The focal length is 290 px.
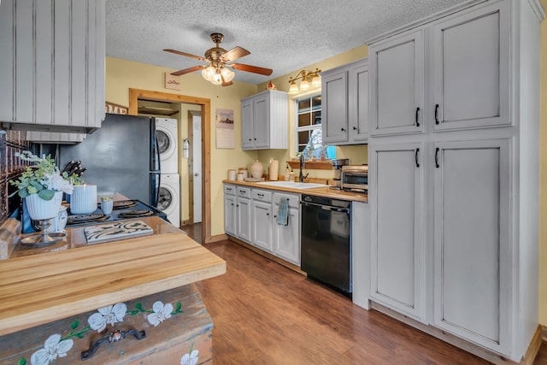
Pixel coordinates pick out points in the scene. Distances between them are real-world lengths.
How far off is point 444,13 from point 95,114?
2.12 meters

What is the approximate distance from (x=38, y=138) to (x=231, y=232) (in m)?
2.83

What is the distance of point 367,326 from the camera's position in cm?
215

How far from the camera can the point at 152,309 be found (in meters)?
0.89

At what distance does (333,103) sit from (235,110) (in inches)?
81.1

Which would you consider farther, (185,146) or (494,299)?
(185,146)

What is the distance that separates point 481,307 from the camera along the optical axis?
1.74 metres

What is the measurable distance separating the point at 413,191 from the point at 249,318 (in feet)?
5.18

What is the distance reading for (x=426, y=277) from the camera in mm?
1992

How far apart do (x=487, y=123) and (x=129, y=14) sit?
294cm

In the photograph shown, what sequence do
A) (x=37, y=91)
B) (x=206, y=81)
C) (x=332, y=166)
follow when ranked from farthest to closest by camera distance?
(x=206, y=81) > (x=332, y=166) > (x=37, y=91)

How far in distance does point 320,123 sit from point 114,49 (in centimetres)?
264

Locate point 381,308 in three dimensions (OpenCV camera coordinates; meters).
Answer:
(0.88, 1.02, 2.34)

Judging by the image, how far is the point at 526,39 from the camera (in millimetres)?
1718

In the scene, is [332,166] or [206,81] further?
[206,81]

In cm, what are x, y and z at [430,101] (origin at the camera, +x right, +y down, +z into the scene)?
(106, -55, 195)

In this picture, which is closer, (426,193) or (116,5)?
(426,193)

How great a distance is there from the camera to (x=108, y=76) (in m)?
3.61

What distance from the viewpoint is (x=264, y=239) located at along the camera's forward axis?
363cm

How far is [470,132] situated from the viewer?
1774 mm

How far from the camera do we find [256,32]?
292cm

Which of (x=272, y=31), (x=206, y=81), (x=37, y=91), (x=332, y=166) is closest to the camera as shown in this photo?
(x=37, y=91)

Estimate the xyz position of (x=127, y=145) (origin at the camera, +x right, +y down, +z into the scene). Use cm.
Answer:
(-145, -37, 287)
